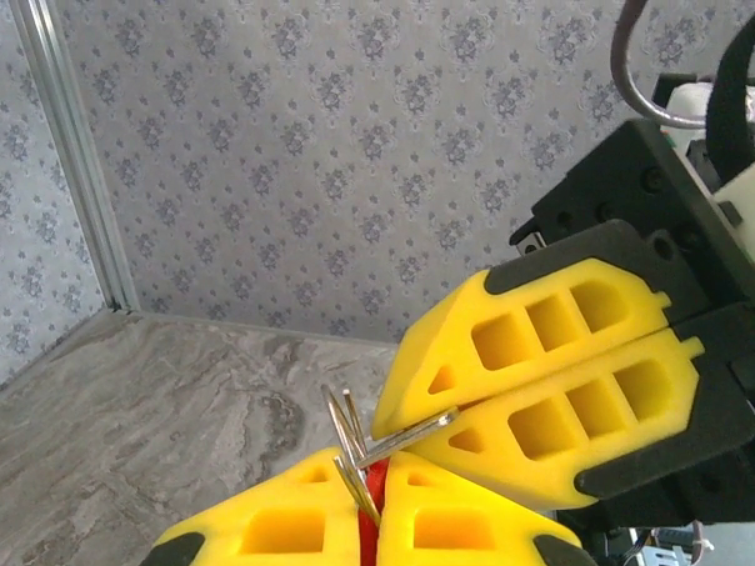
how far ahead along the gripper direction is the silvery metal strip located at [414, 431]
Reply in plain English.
Still 0.7 centimetres.

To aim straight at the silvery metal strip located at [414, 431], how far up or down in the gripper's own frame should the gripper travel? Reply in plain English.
0.7 centimetres up in the tool frame.

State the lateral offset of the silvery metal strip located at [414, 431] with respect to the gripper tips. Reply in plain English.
From here, 0.9 centimetres right.

